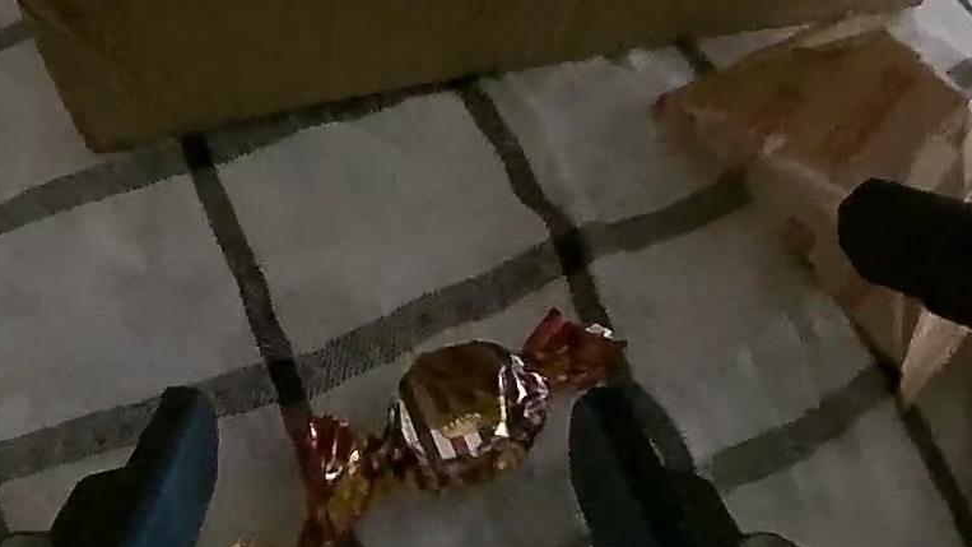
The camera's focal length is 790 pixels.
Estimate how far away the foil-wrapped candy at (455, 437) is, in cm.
12.7
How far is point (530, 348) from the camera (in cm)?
13.1
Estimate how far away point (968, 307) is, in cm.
9.5
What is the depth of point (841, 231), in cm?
12.4
